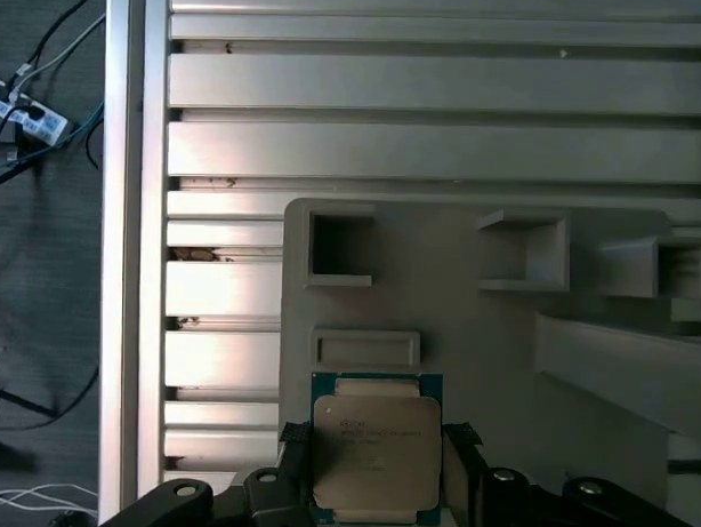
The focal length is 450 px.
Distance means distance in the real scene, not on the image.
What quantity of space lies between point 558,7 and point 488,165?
10.1cm

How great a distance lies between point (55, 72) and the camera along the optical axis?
1083 millimetres

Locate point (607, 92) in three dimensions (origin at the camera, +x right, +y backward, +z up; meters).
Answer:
(0.148, -0.258, 0.098)

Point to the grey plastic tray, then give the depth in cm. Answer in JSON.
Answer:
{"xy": [476, 353], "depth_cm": 24.8}

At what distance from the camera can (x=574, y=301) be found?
0.249 m

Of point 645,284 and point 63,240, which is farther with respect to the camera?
point 63,240

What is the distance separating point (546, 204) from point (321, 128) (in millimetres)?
135

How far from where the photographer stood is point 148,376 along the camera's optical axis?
253mm

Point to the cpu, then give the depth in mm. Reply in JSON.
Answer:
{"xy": [375, 447], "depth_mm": 143}

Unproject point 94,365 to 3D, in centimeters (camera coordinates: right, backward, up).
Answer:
(-61.6, -107.2, -24.4)

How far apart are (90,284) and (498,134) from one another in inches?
42.87

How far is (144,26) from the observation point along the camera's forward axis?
25.8 centimetres

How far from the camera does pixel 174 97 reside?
25.6 cm

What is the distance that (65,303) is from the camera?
107.5 centimetres

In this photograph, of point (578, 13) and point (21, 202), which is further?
point (21, 202)

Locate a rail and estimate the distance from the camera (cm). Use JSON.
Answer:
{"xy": [134, 239], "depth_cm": 25.6}

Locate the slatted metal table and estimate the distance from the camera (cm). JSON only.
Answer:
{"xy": [442, 136], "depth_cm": 25.7}

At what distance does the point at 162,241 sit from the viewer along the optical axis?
0.255 m

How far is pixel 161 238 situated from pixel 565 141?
0.237 meters

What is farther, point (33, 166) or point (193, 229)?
point (33, 166)

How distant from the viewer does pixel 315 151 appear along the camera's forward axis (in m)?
0.256
